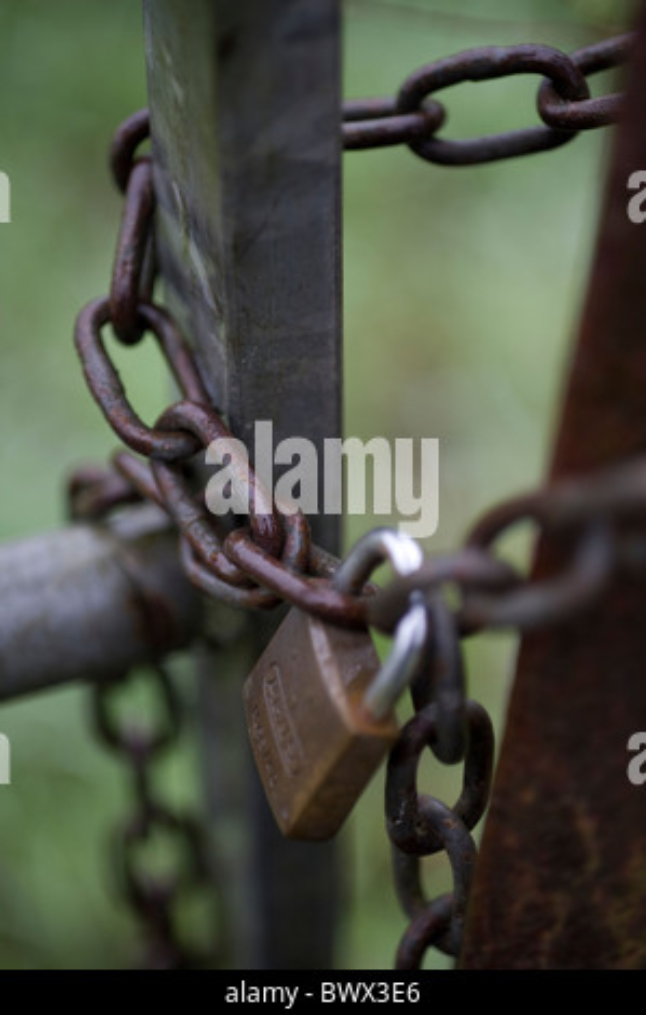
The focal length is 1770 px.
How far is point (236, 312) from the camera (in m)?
0.398
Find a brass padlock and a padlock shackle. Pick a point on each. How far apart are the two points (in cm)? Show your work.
Brass padlock: pixel (329, 702), depth ≈ 36.0 cm
Padlock shackle: pixel (409, 620), depth ≈ 34.2 cm
Difference across the image ≈ 2.3 cm
Depth difference = 36.0 - 34.2 = 1.8 cm
Distance = √(difference across the image² + depth difference²) = √(2.3² + 1.8²) = 2.9 cm
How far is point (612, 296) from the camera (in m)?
0.320
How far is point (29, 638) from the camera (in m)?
0.476
